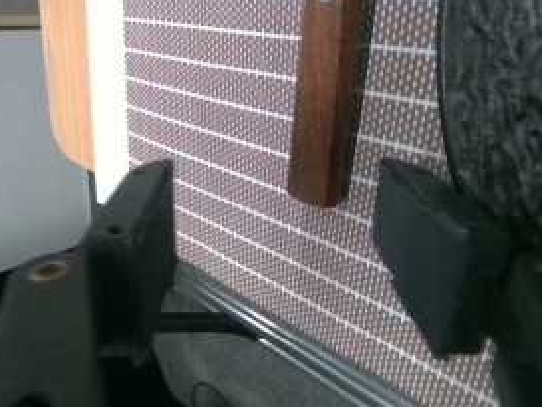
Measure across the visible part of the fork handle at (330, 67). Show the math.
Actual span ≈ 1.5 cm
Edge pixels: (299, 65), (354, 69)
Span in pixels = √((354 - 299)² + (69 - 65)²) = 55 px
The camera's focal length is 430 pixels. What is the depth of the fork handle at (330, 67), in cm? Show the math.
Depth = focal length · actual span / span in pixels = 430 · 1.5 / 55 = 11.7 cm
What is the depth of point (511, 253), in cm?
6.8
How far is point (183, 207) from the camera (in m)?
0.191
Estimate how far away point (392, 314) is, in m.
0.131
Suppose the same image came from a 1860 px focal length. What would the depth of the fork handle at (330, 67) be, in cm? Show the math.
Depth = focal length · actual span / span in pixels = 1860 · 1.5 / 55 = 50.7 cm
